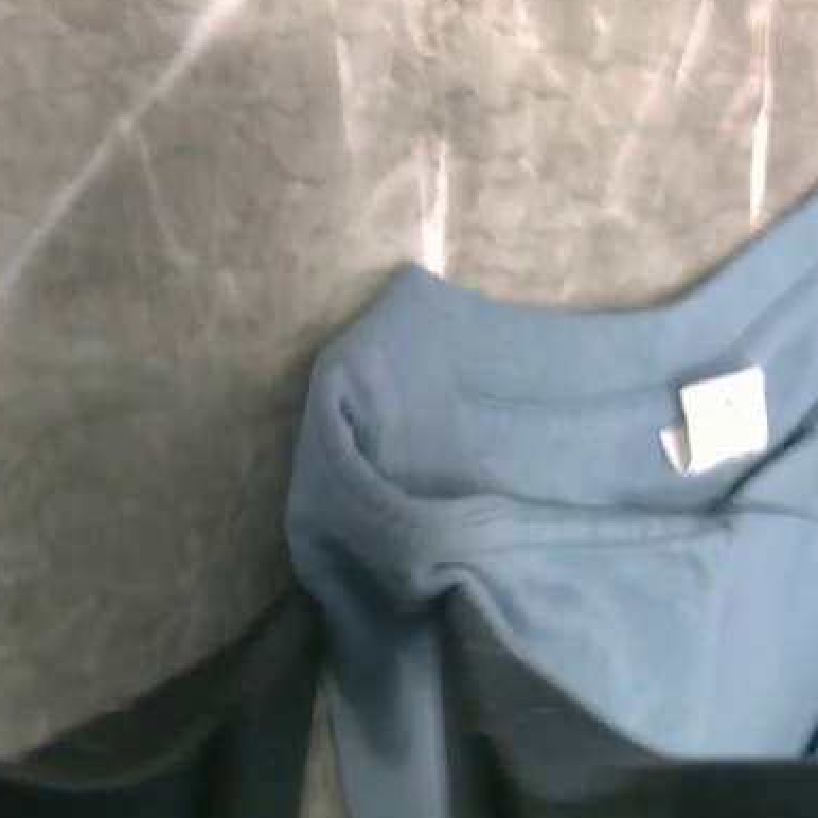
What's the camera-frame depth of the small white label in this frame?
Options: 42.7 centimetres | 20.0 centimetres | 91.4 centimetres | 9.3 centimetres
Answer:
20.0 centimetres
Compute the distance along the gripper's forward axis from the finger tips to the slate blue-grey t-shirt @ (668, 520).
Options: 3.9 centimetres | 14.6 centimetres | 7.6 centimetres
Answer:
3.9 centimetres
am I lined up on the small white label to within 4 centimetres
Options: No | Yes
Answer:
No
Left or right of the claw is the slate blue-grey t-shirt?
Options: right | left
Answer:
right
